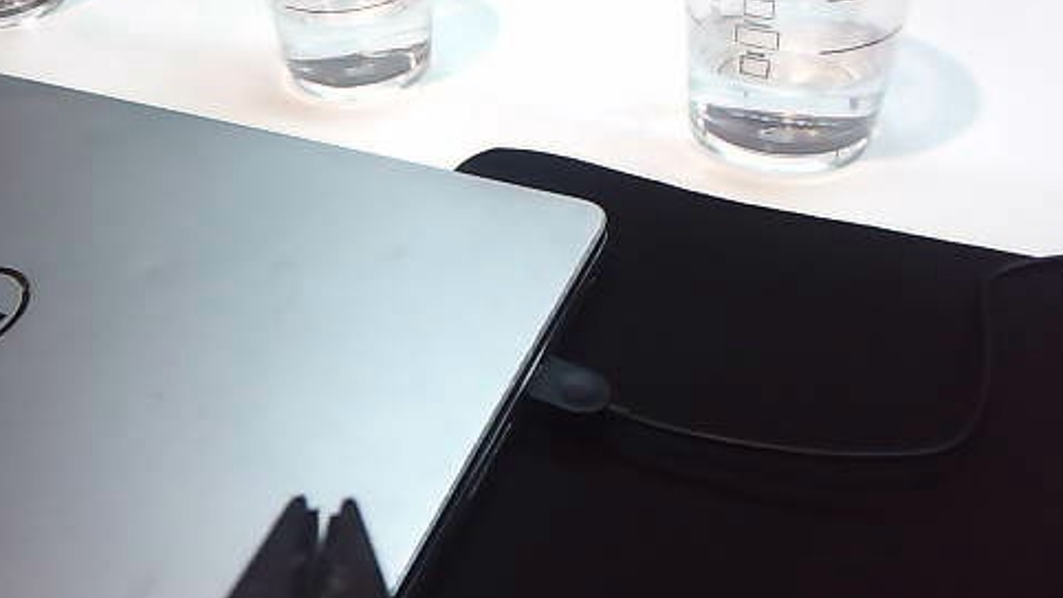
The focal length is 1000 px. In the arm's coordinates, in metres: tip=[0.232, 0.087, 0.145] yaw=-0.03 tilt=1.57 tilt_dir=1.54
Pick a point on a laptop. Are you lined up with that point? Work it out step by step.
Laptop: pixel (45, 337)
Going straight down, the gripper lands: below the image
Gap right in the image ≈ -0.109 m
Gap up in the image ≈ 0.150 m
Image right, in the arm's axes = (cos(yaw), sin(yaw)) = (cos(-0.03), sin(-0.03)) = (1.000, -0.030)
Image up, in the arm's axes = (-sin(yaw), cos(yaw)) = (0.030, 1.000)
Move = gap right * image right + gap up * image up = -0.109 * (1.000, -0.030) + 0.150 * (0.030, 1.000) = (-0.104, 0.153) m
Goal = tip + move = (0.232, 0.087) + (-0.104, 0.153) = (0.128, 0.240) m
Distance to move = sqrt((-0.104)^2 + 0.153^2) = 0.185 m
Lined up (within 0.02 m)? 0.185 >= 0.02, so no
